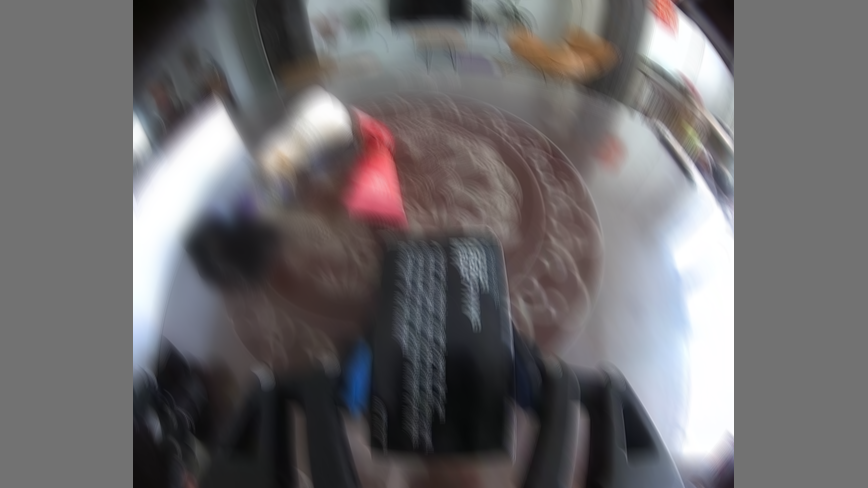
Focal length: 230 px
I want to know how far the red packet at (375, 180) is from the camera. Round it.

roughly 15 cm

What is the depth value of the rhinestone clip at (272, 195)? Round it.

roughly 13 cm

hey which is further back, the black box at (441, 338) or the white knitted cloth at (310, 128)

the white knitted cloth

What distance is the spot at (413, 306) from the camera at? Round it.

roughly 10 cm

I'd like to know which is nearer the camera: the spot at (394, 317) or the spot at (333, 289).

the spot at (394, 317)

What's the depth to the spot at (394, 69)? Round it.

roughly 34 cm

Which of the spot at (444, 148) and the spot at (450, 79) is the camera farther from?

the spot at (450, 79)

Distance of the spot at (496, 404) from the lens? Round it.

roughly 8 cm

